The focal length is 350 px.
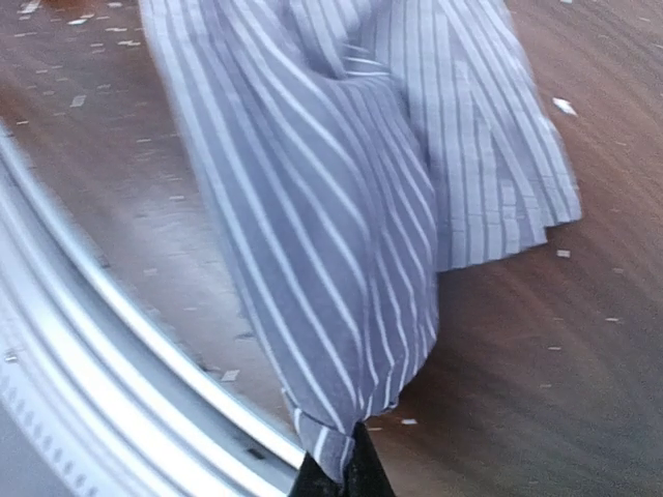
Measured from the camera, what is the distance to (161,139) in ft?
0.478

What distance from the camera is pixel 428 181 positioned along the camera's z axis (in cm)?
11.8

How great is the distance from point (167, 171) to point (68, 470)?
0.661 ft

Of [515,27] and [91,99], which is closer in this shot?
[515,27]

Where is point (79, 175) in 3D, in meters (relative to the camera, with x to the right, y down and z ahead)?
(-0.139, -0.038, 0.153)

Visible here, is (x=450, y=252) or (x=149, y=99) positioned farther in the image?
(x=149, y=99)

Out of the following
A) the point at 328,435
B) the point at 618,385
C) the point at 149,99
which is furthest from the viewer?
the point at 149,99

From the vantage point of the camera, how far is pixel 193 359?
14.2cm

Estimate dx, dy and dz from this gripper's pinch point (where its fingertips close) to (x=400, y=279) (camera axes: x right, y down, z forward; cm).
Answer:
(1.7, -4.5, 1.1)

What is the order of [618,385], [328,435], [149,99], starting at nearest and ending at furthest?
[328,435] < [618,385] < [149,99]

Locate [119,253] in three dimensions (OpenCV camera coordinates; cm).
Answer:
(-10.4, 0.3, 14.7)

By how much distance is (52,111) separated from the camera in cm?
16.0

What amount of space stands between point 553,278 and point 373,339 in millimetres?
82

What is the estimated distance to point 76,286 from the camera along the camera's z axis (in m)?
0.155

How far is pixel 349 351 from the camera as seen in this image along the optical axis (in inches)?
3.31

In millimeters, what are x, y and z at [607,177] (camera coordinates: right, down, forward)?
(117, -30, 119)

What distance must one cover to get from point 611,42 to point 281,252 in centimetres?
18.7

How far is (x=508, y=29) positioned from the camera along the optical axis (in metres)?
0.126

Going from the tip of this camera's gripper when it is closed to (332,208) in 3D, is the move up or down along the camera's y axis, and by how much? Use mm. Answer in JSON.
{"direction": "up", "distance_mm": 65}

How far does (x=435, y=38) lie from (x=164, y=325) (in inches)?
6.76

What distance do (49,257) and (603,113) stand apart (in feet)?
0.975

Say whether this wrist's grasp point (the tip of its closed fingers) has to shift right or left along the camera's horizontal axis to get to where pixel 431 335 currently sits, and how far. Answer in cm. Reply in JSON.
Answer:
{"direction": "right", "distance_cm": 3.0}

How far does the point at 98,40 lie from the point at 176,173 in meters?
0.121

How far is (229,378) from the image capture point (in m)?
0.138

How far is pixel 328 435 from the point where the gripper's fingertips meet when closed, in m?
0.015

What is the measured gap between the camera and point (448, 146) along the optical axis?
12.4 centimetres
